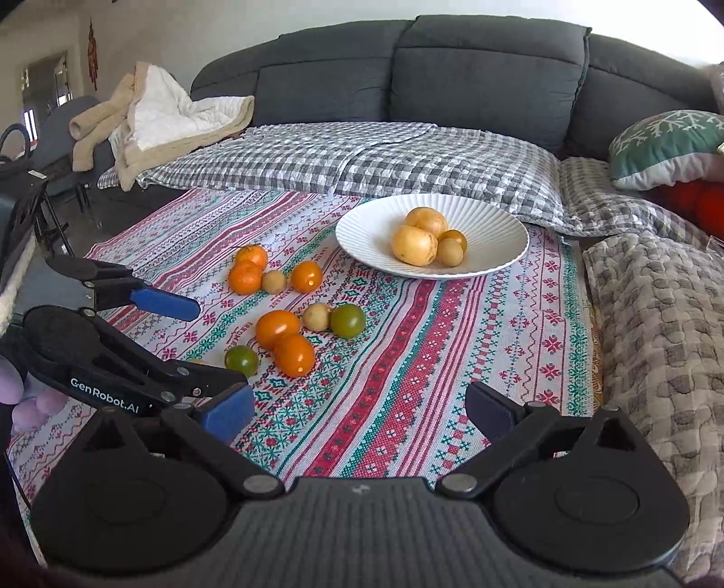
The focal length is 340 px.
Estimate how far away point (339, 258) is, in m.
0.375
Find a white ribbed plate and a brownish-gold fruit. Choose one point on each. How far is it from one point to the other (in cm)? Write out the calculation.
White ribbed plate: pixel (496, 235), depth ~ 36.1 cm
Brownish-gold fruit: pixel (413, 245), depth ~ 32.9 cm
Difference across the image ~ 10.7 cm
Depth difference = 36.1 - 32.9 = 3.2 cm
Total distance = sqrt(difference across the image**2 + depth difference**2) = sqrt(10.7**2 + 3.2**2) = 11.2 cm
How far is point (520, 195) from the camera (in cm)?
41.4
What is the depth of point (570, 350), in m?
0.237
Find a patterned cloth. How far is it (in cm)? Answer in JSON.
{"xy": [645, 292], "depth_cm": 22.6}
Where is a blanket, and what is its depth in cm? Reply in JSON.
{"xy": [152, 123], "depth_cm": 103.1}
